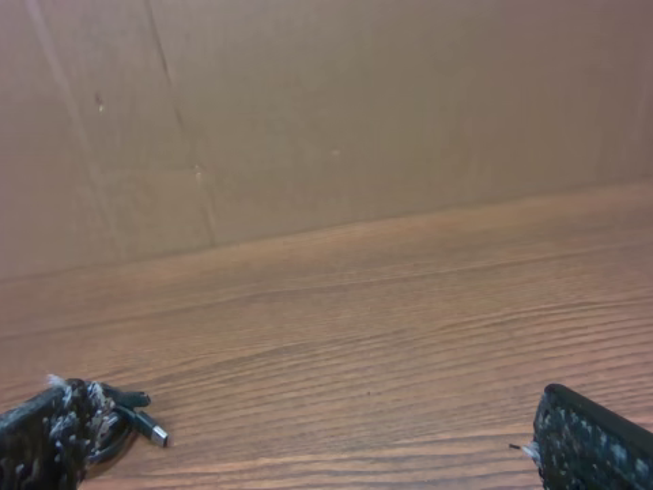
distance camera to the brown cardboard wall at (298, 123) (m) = 0.58
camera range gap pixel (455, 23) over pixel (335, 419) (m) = 0.21
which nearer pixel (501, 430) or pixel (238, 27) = pixel (501, 430)
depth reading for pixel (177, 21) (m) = 0.53
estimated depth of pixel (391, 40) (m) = 0.54
